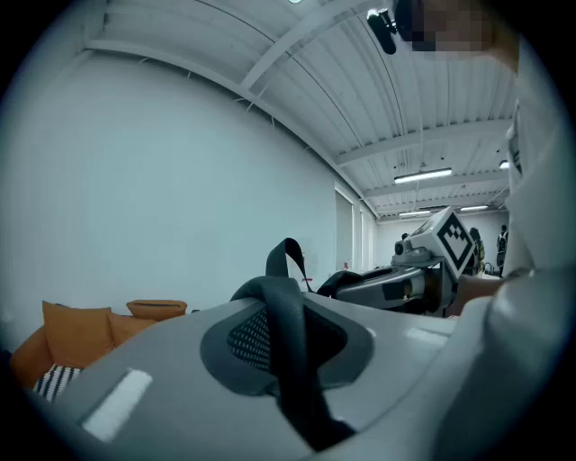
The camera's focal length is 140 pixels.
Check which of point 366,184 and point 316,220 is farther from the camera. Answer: Point 366,184, it's more distant.
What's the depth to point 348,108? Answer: 4 ft.
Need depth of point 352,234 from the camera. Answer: 11 ft.
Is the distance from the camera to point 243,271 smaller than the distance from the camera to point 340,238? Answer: Yes.
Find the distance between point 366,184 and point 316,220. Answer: Roughly 8 ft.
